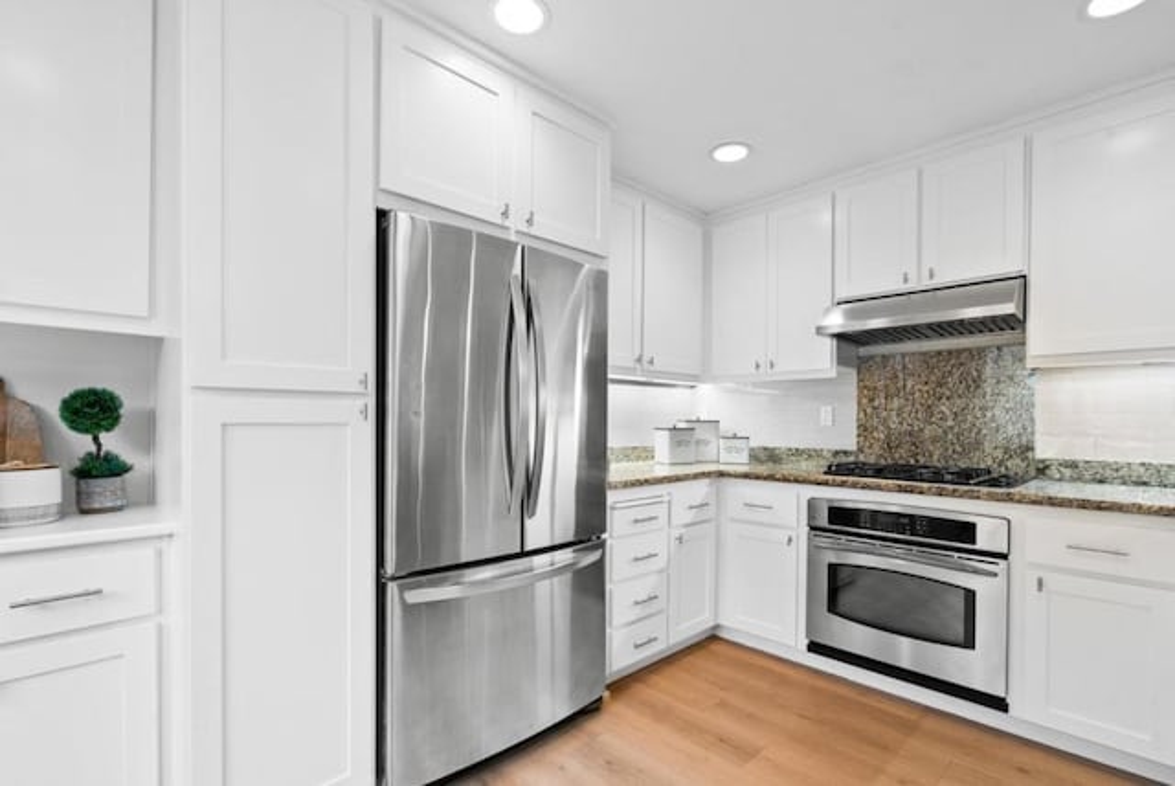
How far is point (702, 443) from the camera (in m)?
3.660
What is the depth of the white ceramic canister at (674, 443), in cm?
333.0
